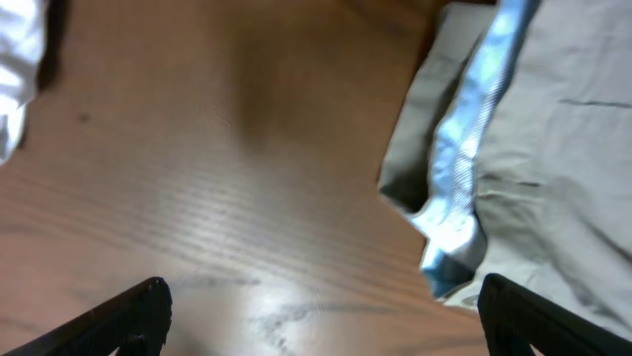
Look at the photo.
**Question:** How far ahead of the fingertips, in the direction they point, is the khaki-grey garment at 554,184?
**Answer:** Roughly 14.1 centimetres.

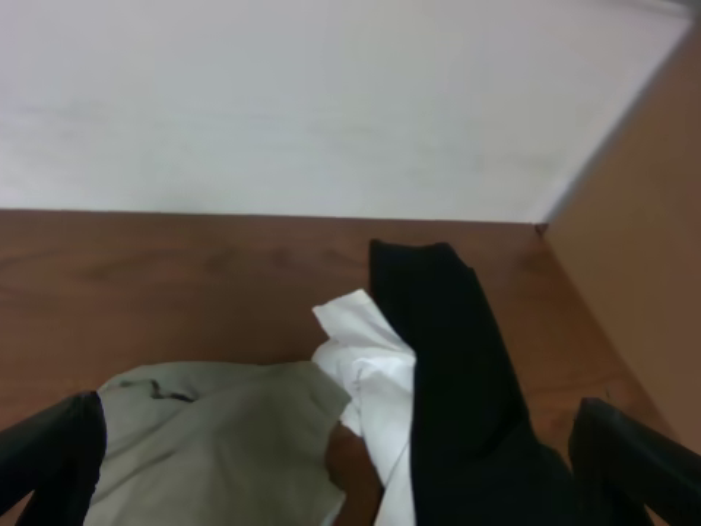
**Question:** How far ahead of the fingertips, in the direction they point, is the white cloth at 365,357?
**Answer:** Roughly 36.7 centimetres.

